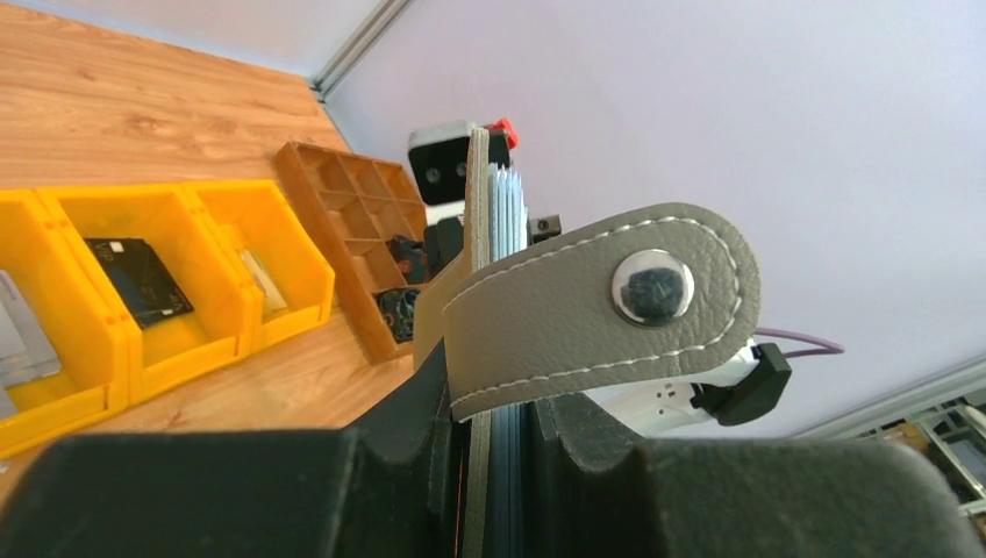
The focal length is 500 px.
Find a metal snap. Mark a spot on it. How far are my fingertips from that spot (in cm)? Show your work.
Where the fingertips would meet: pixel (499, 346), depth ≈ 14.9 cm
Metal snap: pixel (651, 276), depth ≈ 7.0 cm
Ahead = object depth − fingertip depth = 7.0 − 14.9 = -7.9 cm
Right of the fingertips ≈ 2.2 cm
Down from the fingertips ≈ -2.0 cm
Straight-line distance = √(ahead² + right² + down²) = √((-7.9)² + 2.2² + (-2.0)²) = 8.4 cm
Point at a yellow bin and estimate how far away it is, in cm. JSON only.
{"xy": [70, 400], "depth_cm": 35.7}
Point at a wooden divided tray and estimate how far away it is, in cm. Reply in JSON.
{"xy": [354, 197], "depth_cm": 78.4}
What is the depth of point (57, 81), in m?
0.535
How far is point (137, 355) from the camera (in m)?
0.390
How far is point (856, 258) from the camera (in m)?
0.735
